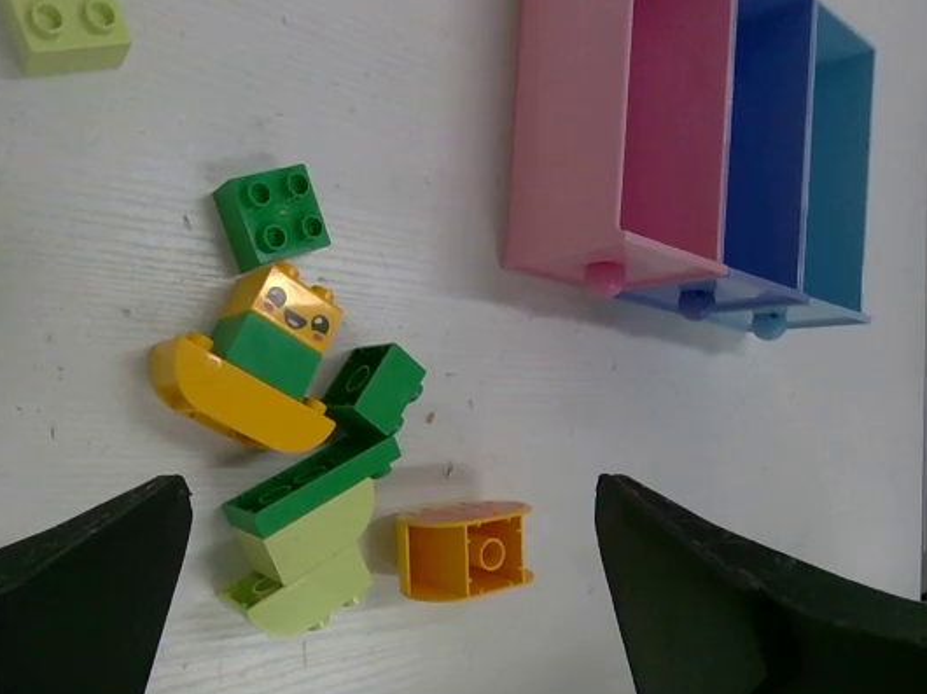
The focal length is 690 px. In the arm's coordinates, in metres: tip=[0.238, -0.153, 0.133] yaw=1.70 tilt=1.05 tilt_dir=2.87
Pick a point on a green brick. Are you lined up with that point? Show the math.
Green brick: pixel (271, 214)
Going straight down, the gripper lands at: (208, 469)
Gap right in the image ≈ 0.016 m
Gap up in the image ≈ 0.093 m
Image right, in the arm's axes = (cos(yaw), sin(yaw)) = (cos(1.70), sin(1.70)) = (-0.129, 0.992)
Image up, in the arm's axes = (-sin(yaw), cos(yaw)) = (-0.992, -0.129)
Move = gap right × image right + gap up × image up = 0.016 × (-0.129, 0.992) + 0.093 × (-0.992, -0.129) = (-0.094, 0.004) m
Goal = tip + move = (0.238, -0.153) + (-0.094, 0.004) = (0.144, -0.149) m
Length of the move = √((-0.094)² + 0.004²) = 0.094 m
Lined up (within 0.02 m)? 0.094 ≥ 0.02, so no
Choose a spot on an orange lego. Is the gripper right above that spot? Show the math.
Orange lego: pixel (196, 383)
Going straight down, the gripper lands at: (208, 469)
Gap right in the image ≈ -0.013 m
Gap up in the image ≈ 0.029 m
Image right, in the arm's axes = (cos(yaw), sin(yaw)) = (cos(1.70), sin(1.70)) = (-0.129, 0.992)
Image up, in the arm's axes = (-sin(yaw), cos(yaw)) = (-0.992, -0.129)
Move = gap right × image right + gap up × image up = -0.013 × (-0.129, 0.992) + 0.029 × (-0.992, -0.129) = (-0.027, -0.017) m
Goal = tip + move = (0.238, -0.153) + (-0.027, -0.017) = (0.211, -0.170) m
Length of the move = √((-0.027)² + (-0.017)²) = 0.032 m
Lined up (within 0.02 m)? 0.032 ≥ 0.02, so no
